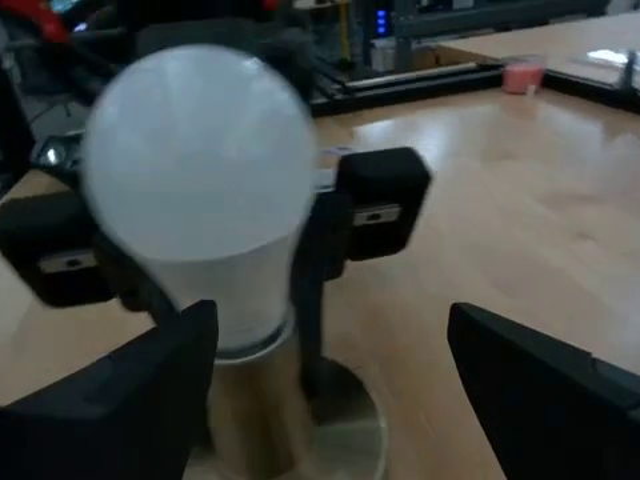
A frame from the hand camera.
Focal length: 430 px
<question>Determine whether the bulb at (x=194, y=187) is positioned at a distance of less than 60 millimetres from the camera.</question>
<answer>no</answer>
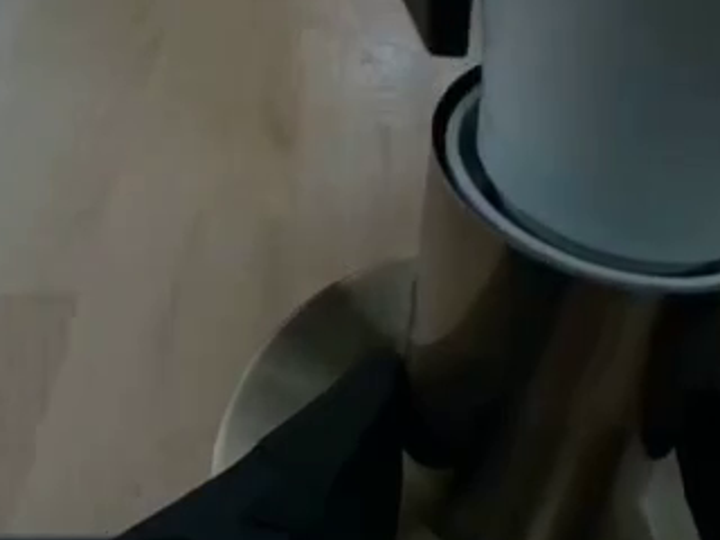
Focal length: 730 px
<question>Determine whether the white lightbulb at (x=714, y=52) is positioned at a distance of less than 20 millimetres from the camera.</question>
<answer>no</answer>
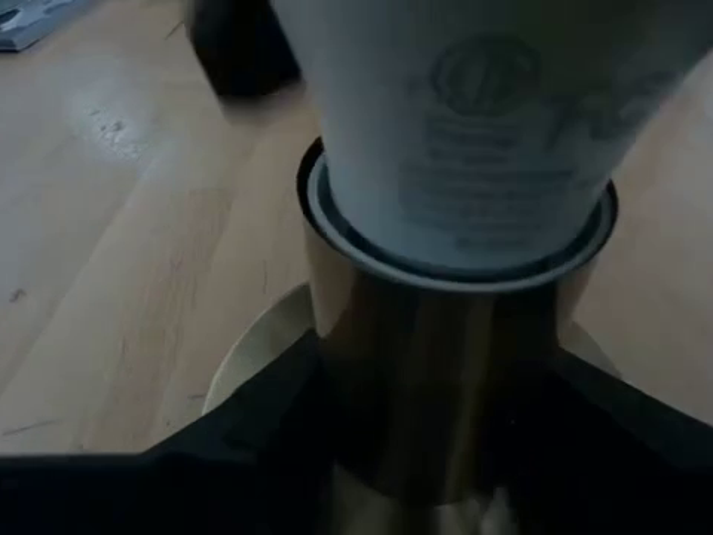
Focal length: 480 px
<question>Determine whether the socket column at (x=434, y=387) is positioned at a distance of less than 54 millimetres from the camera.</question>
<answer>no</answer>
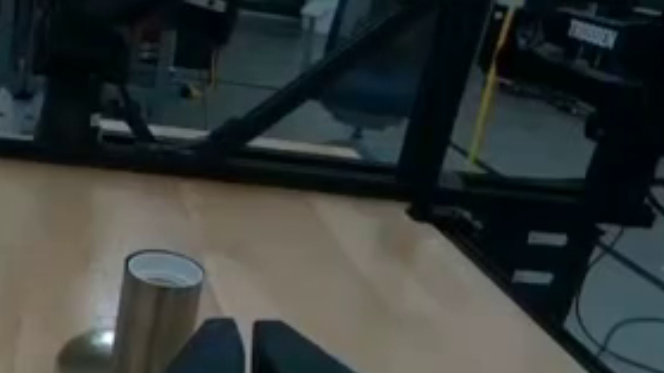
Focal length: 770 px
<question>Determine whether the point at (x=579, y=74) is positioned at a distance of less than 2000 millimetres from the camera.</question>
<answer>yes</answer>
